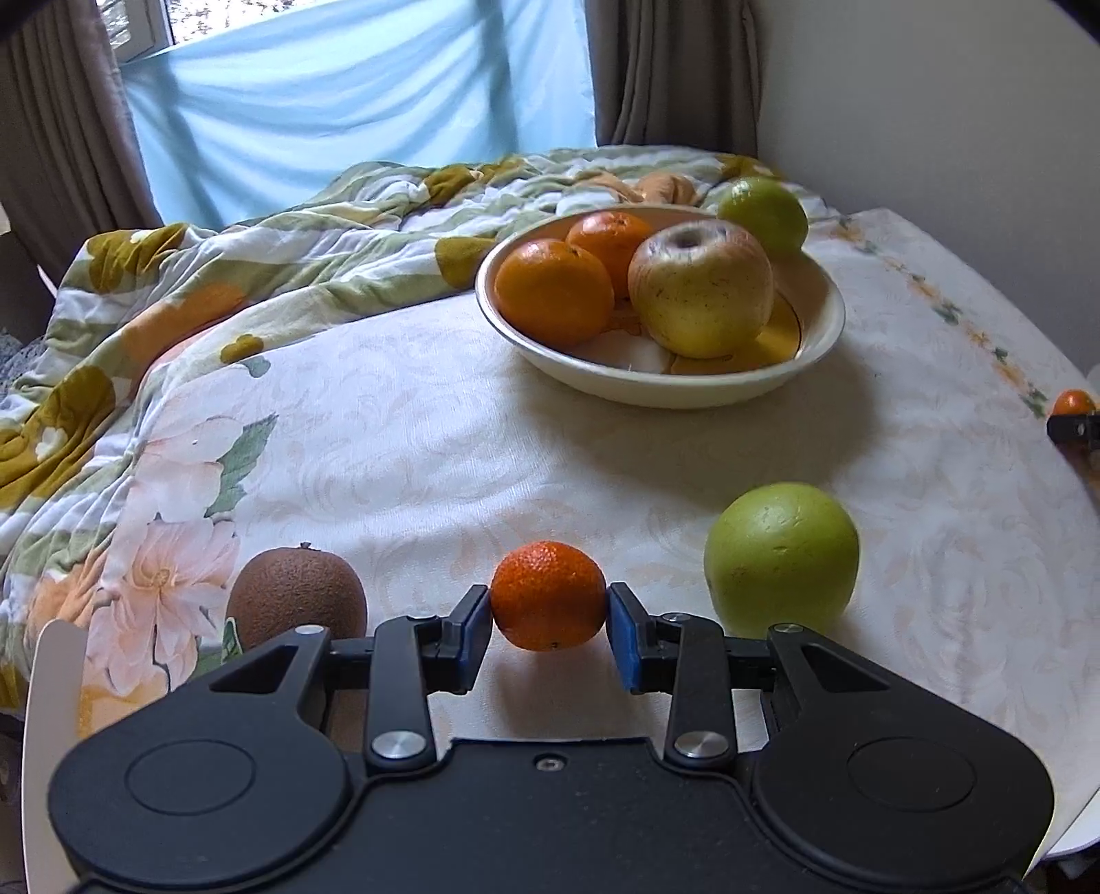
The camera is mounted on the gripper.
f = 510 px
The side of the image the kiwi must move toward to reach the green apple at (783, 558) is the right.
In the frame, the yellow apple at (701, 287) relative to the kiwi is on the right.
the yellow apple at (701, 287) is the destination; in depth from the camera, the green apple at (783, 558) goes farther
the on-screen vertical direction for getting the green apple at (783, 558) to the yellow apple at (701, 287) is up
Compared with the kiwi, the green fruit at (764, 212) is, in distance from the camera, farther.
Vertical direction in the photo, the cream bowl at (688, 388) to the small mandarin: down.
